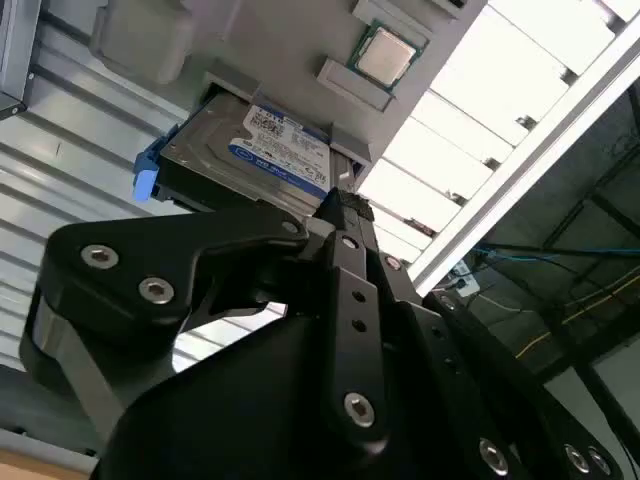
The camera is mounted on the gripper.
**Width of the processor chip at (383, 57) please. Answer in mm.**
35

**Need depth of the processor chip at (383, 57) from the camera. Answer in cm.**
27.0

